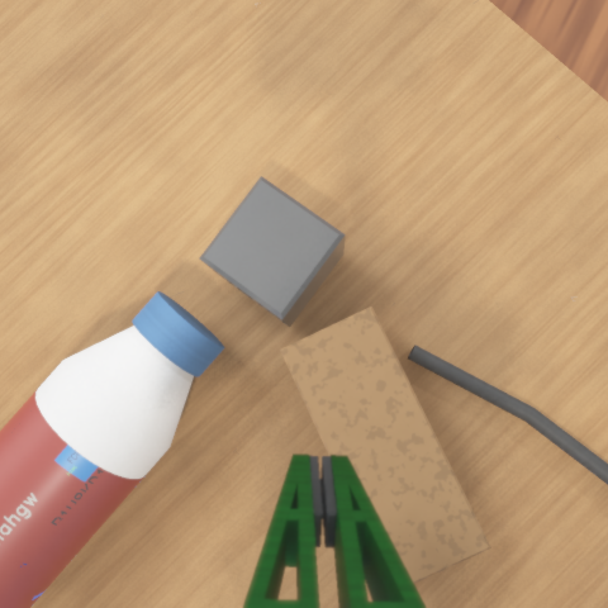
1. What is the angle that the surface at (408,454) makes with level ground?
0 degrees
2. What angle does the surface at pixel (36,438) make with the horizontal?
16 degrees
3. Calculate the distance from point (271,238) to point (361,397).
6cm
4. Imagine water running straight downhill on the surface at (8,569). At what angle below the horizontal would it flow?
35 degrees
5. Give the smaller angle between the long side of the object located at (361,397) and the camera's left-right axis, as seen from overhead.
65 degrees
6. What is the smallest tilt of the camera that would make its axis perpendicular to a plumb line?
83 degrees
